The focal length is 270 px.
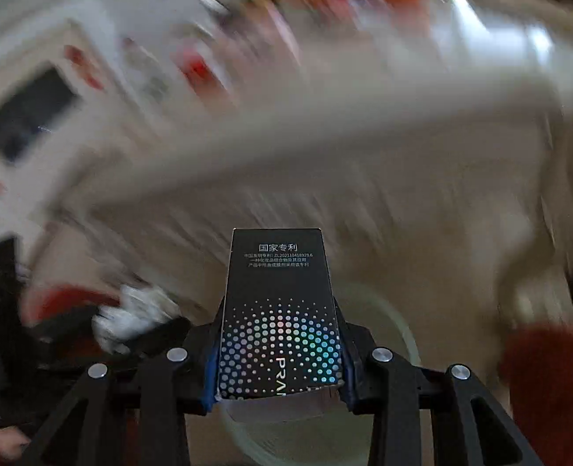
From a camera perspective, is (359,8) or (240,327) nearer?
(240,327)

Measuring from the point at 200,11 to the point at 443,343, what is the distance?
349.2 cm

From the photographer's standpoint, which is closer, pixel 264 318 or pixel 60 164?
pixel 264 318

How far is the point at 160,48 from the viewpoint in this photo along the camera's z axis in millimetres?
2558

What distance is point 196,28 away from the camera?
4.209 ft

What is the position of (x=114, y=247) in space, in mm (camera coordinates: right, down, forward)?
(-300, 26, 401)

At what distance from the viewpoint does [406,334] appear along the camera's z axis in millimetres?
269

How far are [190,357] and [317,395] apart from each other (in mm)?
45

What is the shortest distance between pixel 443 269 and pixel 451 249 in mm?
56

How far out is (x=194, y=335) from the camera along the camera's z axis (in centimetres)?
9.2

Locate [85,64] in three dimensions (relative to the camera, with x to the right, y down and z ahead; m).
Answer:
(-2.486, -2.110, 2.157)

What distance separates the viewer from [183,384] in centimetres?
6.7

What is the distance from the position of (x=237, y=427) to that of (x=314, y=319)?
28.1 cm

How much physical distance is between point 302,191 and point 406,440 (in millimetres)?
200

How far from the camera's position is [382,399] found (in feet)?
0.200

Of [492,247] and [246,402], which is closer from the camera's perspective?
[246,402]

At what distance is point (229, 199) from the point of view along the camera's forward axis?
24.2 centimetres

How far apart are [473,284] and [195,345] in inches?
22.87

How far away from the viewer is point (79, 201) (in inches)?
11.15

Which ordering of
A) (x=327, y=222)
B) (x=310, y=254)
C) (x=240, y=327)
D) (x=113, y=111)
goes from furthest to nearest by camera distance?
(x=113, y=111) > (x=327, y=222) > (x=310, y=254) > (x=240, y=327)

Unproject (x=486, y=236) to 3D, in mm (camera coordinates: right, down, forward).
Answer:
(474, 9, 511)

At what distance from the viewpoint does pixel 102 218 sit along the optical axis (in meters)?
0.355

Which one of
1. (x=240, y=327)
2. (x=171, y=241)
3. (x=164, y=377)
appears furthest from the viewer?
(x=171, y=241)
